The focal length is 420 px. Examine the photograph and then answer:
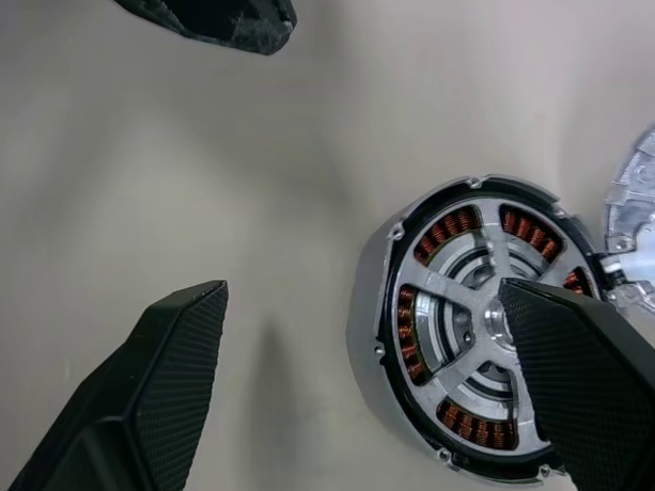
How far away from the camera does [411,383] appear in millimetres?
117

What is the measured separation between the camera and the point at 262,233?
139 mm

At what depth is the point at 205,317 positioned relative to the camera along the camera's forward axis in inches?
3.39

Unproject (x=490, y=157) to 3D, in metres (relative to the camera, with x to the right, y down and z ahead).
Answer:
(0.068, -0.036, 0.175)

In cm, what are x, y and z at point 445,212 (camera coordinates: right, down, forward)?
(3.5, -1.0, 12.8)

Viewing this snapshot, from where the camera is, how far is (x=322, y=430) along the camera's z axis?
5.23 inches

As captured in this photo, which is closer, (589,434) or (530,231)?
(589,434)

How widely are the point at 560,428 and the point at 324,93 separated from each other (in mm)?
129

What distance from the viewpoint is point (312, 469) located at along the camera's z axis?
5.09 inches

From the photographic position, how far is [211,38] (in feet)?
0.26

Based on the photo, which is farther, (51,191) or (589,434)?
(51,191)

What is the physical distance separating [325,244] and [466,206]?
0.157 ft

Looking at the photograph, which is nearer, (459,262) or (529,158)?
(459,262)

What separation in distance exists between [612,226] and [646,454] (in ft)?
0.33

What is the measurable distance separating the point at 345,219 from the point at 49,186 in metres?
0.10

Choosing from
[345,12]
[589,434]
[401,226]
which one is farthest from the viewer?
[345,12]

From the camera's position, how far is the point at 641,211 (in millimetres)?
135

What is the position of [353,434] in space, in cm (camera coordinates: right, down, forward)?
(0.8, 6.2, 13.5)

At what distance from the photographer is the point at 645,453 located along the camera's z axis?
0.193ft

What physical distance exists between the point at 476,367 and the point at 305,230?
69 millimetres

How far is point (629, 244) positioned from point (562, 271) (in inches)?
0.88

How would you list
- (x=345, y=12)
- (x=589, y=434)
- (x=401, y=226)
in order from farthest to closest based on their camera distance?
(x=345, y=12) > (x=401, y=226) > (x=589, y=434)

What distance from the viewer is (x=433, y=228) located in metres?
0.13
